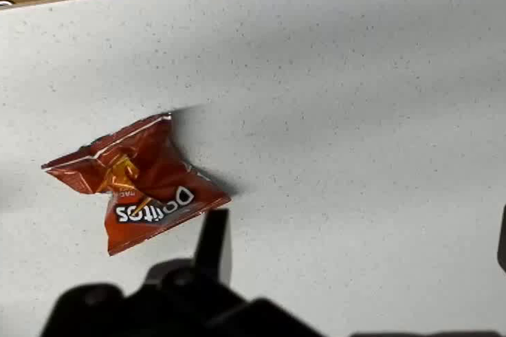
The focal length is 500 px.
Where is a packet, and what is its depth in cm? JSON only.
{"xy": [130, 165], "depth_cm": 46.1}
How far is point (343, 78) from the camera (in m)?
0.53
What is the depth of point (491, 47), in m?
0.54
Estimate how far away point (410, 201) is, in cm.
61.3
